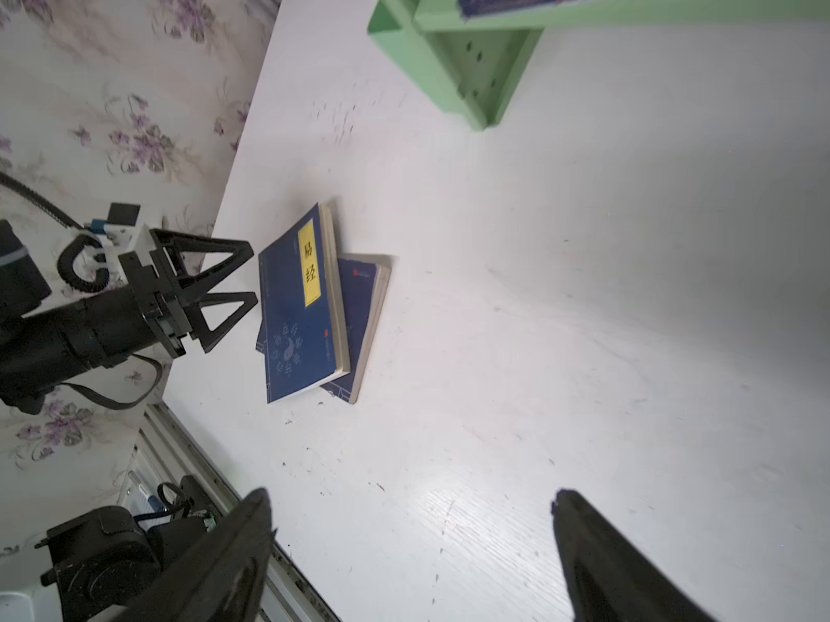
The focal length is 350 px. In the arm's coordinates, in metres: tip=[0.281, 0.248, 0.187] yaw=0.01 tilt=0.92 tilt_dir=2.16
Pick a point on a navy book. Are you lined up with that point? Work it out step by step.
Navy book: pixel (307, 361)
Spot straight below the gripper: (562, 446)
Offset right in the image: about -0.243 m
Offset up in the image: about 0.069 m
Image right, in the arm's axes = (cos(yaw), sin(yaw)) = (cos(0.01), sin(0.01)) = (1.000, 0.010)
Image up, in the arm's axes = (-sin(yaw), cos(yaw)) = (-0.010, 1.000)
Move = offset right * image right + offset up * image up = -0.243 * (1.000, 0.010) + 0.069 * (-0.010, 1.000) = (-0.244, 0.067) m
Goal = tip + move = (0.281, 0.248) + (-0.244, 0.067) = (0.037, 0.315) m
Length of the move = sqrt((-0.244)^2 + 0.067^2) = 0.253 m
Lined up (within 0.02 m)? 0.253 >= 0.02, so no
